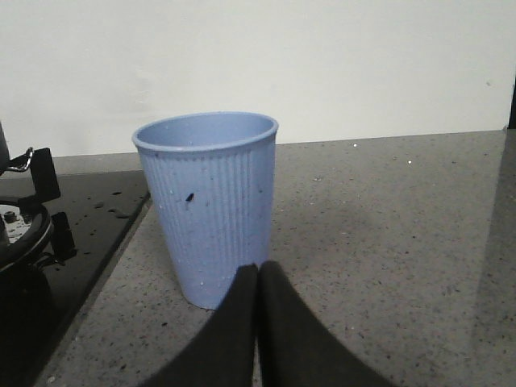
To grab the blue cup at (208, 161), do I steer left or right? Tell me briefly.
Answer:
My answer: left.
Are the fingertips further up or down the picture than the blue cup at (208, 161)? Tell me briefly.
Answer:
The fingertips are further down in the picture.
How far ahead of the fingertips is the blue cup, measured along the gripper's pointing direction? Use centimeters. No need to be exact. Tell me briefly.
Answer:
9 centimetres ahead.
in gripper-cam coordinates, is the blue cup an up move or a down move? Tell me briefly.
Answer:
Go up to aim at the blue cup.
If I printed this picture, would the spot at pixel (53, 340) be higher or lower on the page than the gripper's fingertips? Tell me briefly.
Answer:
The spot at pixel (53, 340) is lower in the picture.
